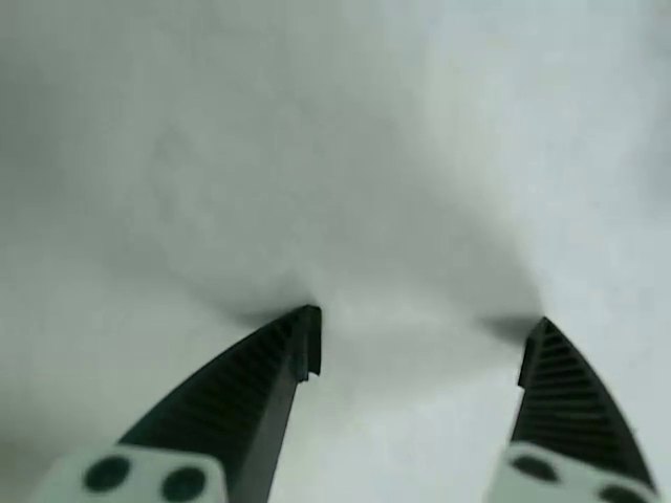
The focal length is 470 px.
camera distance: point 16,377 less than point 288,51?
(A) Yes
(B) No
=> B
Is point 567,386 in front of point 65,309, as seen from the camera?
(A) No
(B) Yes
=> B
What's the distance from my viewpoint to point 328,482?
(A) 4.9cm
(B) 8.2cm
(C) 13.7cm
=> C
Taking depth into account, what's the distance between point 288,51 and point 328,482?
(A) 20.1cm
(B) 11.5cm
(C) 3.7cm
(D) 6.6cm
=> B
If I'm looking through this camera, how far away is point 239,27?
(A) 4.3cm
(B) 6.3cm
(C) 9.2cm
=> C
